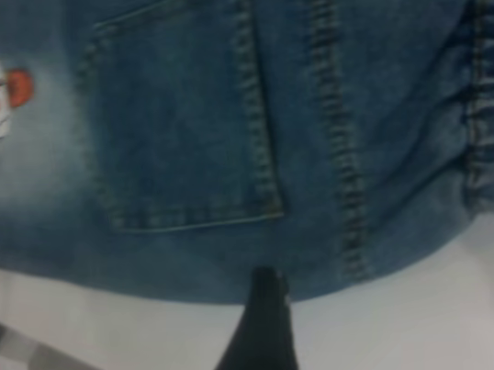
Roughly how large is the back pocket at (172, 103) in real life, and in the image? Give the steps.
Physical size: about 12.6 cm
Edges: (157, 2), (191, 227)
Apparent size = sqrt((191 - 157)^2 + (227 - 2)^2) = 228 px
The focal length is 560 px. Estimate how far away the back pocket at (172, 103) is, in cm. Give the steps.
Distance = focal length * physical size / apparent size = 560 * 12.6 / 228 = 30.9 cm
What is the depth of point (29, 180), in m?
0.393
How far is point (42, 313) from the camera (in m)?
0.399
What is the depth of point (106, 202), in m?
0.347
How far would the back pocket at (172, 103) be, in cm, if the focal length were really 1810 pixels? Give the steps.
Distance = focal length * physical size / apparent size = 1810 * 12.6 / 228 = 100.0 cm
